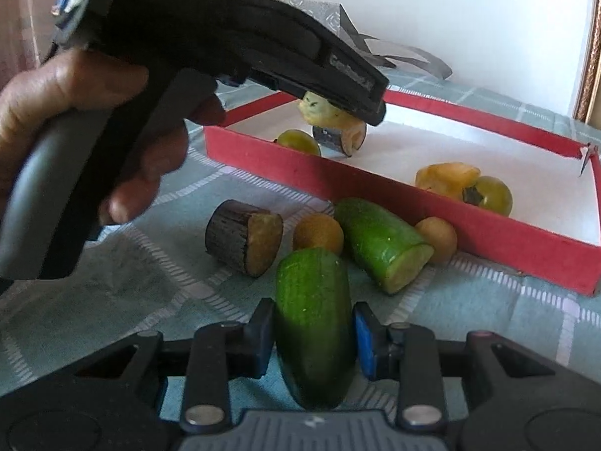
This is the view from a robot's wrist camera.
If the green tomato at (488, 193) were pushed straight toward the cut green cucumber stub at (392, 252), which way would it move from the camera's view, right or left?
a) right b) left
Answer: b)
Someone faces the lens and wants the green tomato at (488, 193). Starting from the cut green cucumber stub at (392, 252), which way should they reach, their left or right?
a) left b) right
Answer: a)
Would the cut green cucumber stub at (392, 252) take up more of the picture if it were relocated to the green fruit at (298, 140)'s position?
a) no b) yes
Answer: a)
Turning the picture 90 degrees clockwise into portrait, which half would hold the red box at (557, 236), the top or bottom?
a) bottom b) top
Answer: a)
